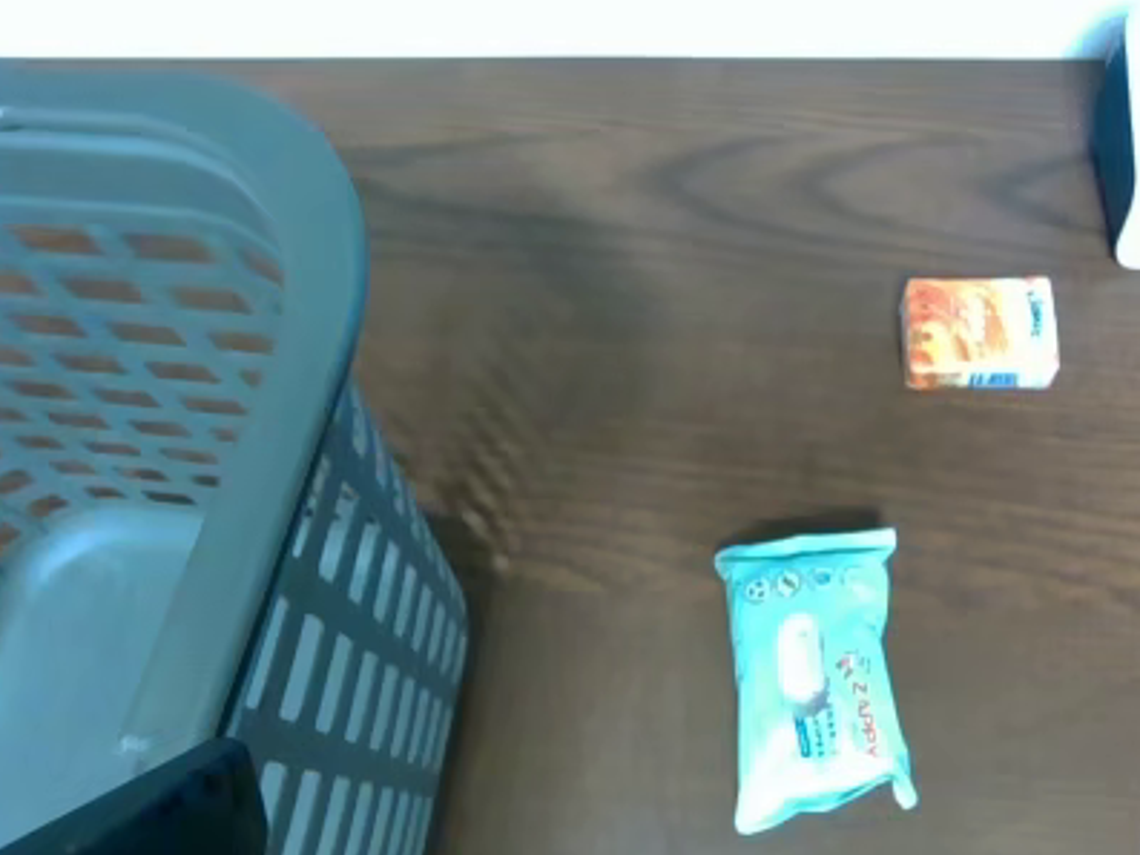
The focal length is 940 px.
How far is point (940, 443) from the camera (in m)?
0.48
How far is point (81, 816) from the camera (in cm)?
7.5
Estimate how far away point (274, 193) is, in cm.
20.7
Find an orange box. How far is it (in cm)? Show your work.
Position in the image: (974, 319)
Opposite edges: (906, 335), (1055, 332)
Size in the image = √((1055 − 906)² + (335 − 332)²) = 149 px
Real size ≈ 7.5 cm
Depth = focal length × real size / size in the image = 940 × 7.5 / 149 = 47.3 cm
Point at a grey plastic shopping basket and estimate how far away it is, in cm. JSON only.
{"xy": [107, 560], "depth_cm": 46.0}
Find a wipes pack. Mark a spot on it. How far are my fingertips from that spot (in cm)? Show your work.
Where the fingertips would meet: pixel (688, 798), depth ≈ 9.5 cm
Wipes pack: pixel (822, 750), depth ≈ 39.2 cm
Ahead = object depth − fingertip depth = 39.2 − 9.5 = 29.7 cm
Right of the fingertips ≈ 5.3 cm
Down from the fingertips ≈ 8.5 cm
Total distance = √(ahead² + right² + down²) = √(29.7² + 5.3² + 8.5²) = 31.3 cm
